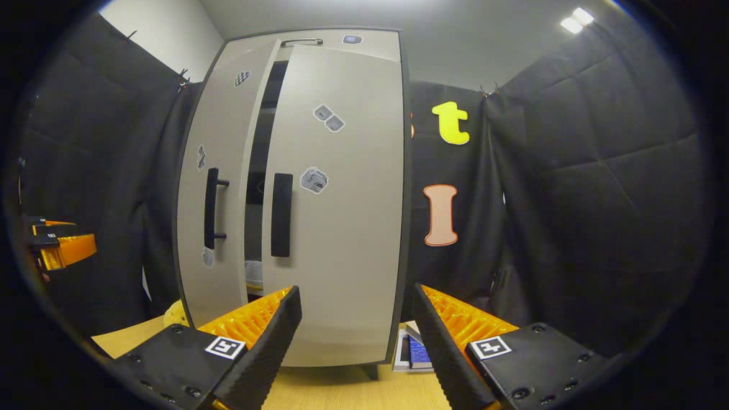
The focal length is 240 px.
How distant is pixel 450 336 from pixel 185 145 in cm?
57.9

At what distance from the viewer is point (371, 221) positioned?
1.204 feet

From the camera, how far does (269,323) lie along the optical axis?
0.317 feet

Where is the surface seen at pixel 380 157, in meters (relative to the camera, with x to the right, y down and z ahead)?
(0.027, -0.089, 0.375)

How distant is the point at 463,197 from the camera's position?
98.9 centimetres

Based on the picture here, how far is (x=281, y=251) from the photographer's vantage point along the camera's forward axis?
31.2cm

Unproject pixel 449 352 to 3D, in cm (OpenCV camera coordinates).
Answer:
(3.6, 7.1, 7.3)

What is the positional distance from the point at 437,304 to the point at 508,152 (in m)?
1.011

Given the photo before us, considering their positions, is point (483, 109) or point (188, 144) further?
point (483, 109)

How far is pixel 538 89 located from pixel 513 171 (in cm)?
42.9

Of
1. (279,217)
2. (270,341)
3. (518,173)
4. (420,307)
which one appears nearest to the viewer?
(270,341)

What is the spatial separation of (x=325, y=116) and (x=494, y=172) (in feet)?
2.964

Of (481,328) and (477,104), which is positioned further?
(477,104)

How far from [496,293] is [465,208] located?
487 millimetres

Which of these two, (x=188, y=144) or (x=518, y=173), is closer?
(x=188, y=144)

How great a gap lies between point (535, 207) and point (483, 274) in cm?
42.1

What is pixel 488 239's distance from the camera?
0.933 meters

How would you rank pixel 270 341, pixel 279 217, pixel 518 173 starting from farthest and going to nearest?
pixel 518 173, pixel 279 217, pixel 270 341

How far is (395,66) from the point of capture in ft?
1.298

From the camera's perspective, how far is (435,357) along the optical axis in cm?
8.8

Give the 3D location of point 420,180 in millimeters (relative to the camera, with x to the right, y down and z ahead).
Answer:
(253, -124, 1004)

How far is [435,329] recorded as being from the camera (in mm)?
97

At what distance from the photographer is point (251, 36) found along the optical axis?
17.30 inches
